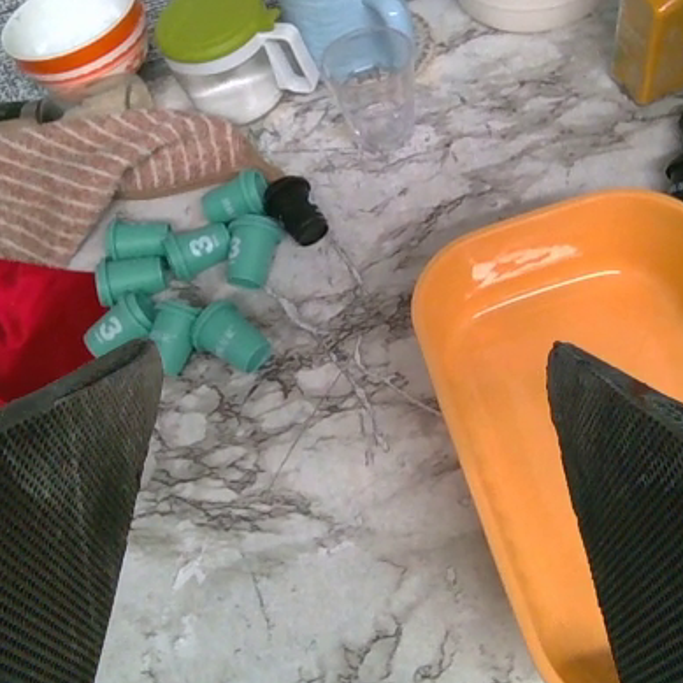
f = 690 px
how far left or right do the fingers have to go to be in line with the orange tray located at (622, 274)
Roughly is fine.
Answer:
right 16 centimetres
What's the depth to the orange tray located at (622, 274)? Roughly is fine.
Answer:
41 centimetres
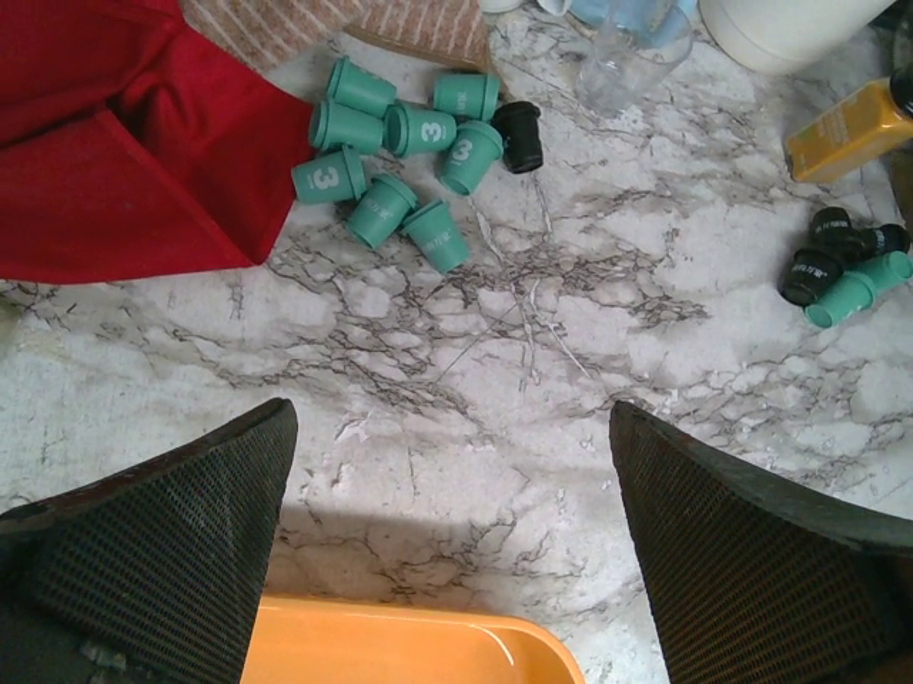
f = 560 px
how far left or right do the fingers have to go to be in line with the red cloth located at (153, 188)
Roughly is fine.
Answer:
left 16 centimetres
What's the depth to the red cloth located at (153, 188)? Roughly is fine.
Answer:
30 centimetres
